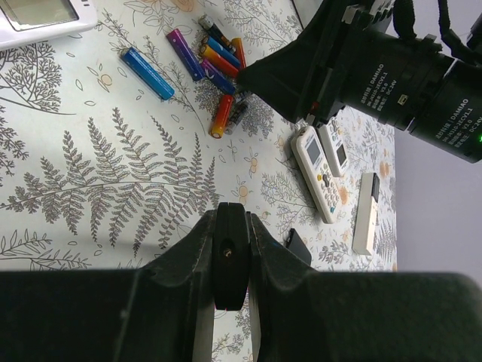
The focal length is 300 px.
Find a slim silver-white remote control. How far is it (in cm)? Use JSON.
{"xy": [367, 215], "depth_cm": 51.1}
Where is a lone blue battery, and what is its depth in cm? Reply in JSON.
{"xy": [148, 73], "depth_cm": 21.2}
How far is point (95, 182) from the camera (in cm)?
18.6
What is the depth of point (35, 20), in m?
0.149
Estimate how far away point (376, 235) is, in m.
0.599
